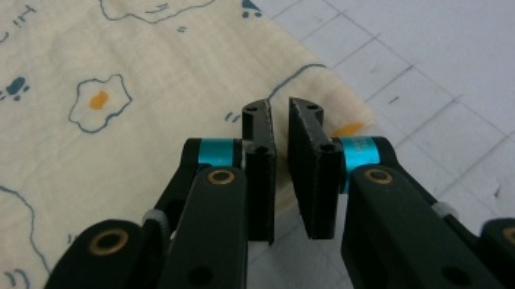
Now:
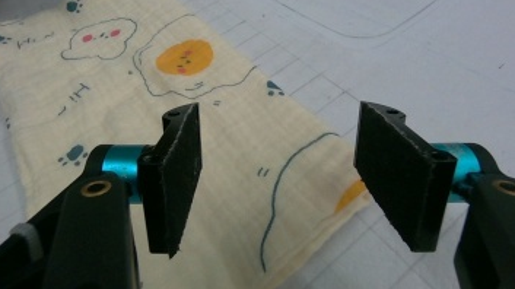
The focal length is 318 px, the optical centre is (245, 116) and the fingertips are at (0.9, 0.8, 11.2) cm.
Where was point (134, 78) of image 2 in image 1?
out of view
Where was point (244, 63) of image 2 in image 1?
out of view
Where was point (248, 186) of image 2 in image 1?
[212, 130]
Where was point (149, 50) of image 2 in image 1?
out of view
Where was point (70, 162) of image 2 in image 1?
[9, 97]
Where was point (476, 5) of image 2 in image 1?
out of view
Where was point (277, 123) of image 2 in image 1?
[251, 53]
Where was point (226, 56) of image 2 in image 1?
out of view
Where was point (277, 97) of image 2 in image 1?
[253, 19]
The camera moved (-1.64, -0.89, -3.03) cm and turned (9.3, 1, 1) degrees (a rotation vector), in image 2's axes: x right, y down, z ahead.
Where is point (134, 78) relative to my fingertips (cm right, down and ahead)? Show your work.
Match in image 1: out of view, so can't triangulate
Estimated depth ≈ 20.8 cm
Right of the camera = (x − centre x) × depth ÷ focal length = (134 − 245) × 20.8 ÷ 318 = -7.3 cm
Down from the camera = (y − centre y) × depth ÷ focal length = (78 − 116) × 20.8 ÷ 318 = -2.5 cm
Offset = (right, down, depth) − fingertips = (-7.3, -2.5, 20.8) − (0.9, 0.8, 11.2) = (-8.2, -3.3, 9.6) cm
Between the fingers? no
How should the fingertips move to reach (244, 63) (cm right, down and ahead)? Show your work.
Match in image 1: out of view, so can't triangulate
Estimated depth ≈ 19.2 cm
Right of the camera = (x − centre x) × depth ÷ focal length = (244 − 245) × 19.2 ÷ 318 = -0.1 cm
Down from the camera = (y − centre y) × depth ÷ focal length = (63 − 116) × 19.2 ÷ 318 = -3.2 cm
Offset = (right, down, depth) − fingertips = (-0.1, -3.2, 19.2) − (0.9, 0.8, 11.2) = (-1.0, -4.0, 8.0) cm
Between the fingers? no
